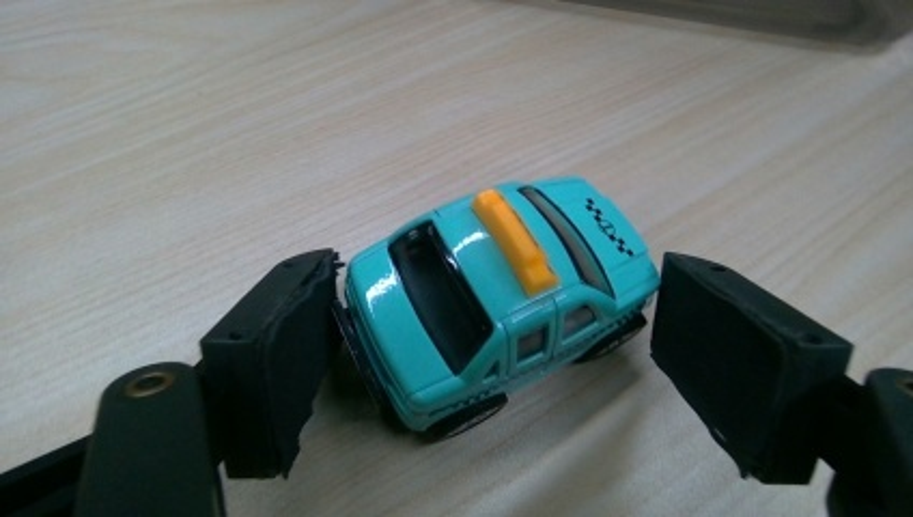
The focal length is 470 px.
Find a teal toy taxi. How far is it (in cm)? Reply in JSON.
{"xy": [502, 291], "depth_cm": 7.5}
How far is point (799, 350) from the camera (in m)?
0.06
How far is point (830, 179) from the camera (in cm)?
14.5
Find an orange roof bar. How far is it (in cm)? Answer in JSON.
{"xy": [528, 259], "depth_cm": 7.5}
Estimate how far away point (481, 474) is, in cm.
9.4
